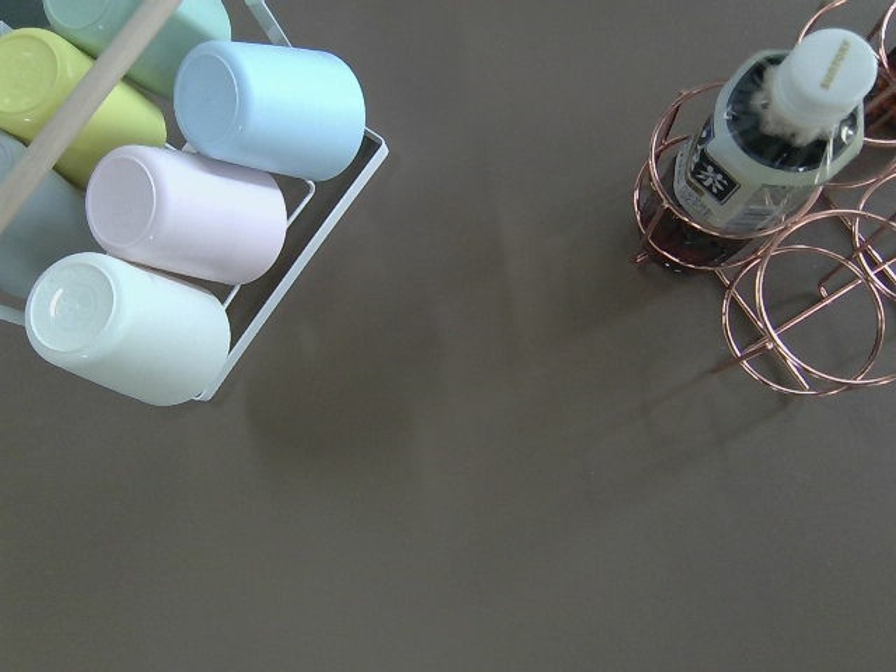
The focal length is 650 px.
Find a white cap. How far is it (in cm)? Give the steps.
Position in the image: (829, 73)
Endpoints: (793, 49), (852, 109)
Apparent size = sqrt((852 - 793)**2 + (109 - 49)**2) = 84 px
Actual size ~ 3.0 cm
Depth = focal length * actual size / apparent size = 650 * 3.0 / 84 = 23.2 cm
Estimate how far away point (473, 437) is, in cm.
43.8
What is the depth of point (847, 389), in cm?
41.2
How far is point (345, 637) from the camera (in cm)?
42.6
